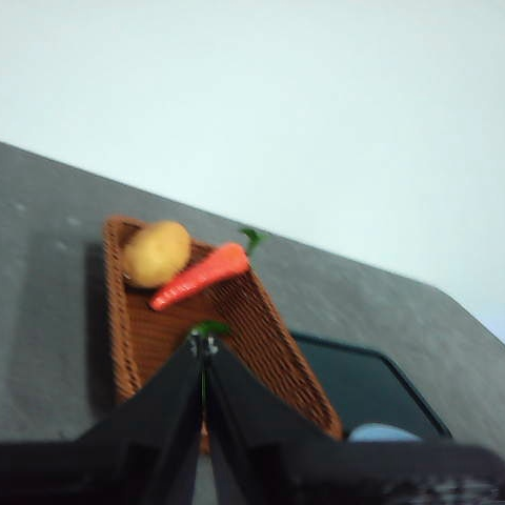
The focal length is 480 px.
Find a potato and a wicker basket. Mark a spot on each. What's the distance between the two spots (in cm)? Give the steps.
Potato: pixel (157, 251), depth ≈ 48.5 cm
Wicker basket: pixel (147, 336), depth ≈ 46.4 cm
Offset in the image plane ≈ 8.2 cm
Depth offset = 48.5 - 46.4 = 2.1 cm
Straight-line distance = √(offset in the image plane² + depth offset²) = √(8.2² + 2.1²) = 8.5 cm
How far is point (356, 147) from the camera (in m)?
0.90
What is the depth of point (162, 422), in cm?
8.4
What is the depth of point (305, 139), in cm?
86.3
